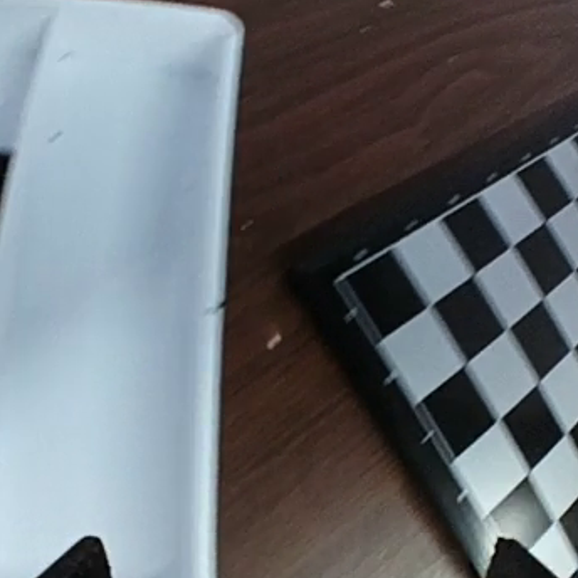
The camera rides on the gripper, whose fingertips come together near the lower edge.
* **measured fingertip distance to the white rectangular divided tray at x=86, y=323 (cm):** 15.7
